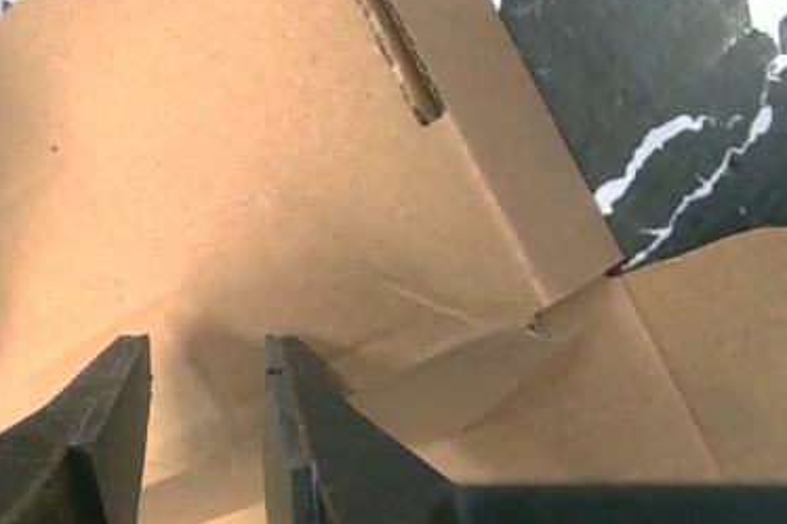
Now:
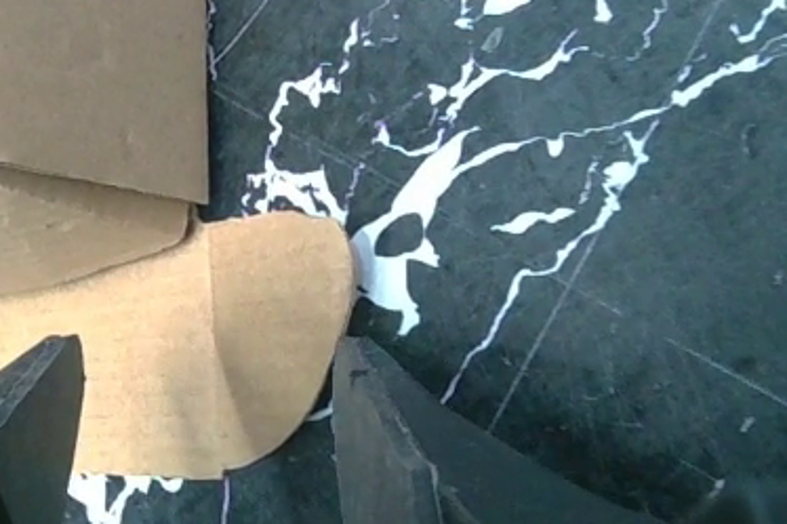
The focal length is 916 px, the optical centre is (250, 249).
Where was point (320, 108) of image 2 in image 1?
out of view
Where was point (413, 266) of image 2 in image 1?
out of view
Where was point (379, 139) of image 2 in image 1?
out of view
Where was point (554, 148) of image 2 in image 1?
out of view
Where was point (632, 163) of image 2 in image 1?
out of view
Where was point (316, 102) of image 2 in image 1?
out of view
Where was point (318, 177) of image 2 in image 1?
out of view
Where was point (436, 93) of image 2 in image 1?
out of view
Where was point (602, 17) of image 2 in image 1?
out of view
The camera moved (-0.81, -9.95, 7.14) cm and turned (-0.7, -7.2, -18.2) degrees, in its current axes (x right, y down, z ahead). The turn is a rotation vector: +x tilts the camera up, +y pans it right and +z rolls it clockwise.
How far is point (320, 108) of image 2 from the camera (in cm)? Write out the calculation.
Match in image 1: out of view, so can't triangulate
Estimated depth ≈ 16.3 cm
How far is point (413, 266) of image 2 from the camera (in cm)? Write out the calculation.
Match in image 1: out of view, so can't triangulate
Estimated depth ≈ 14.9 cm
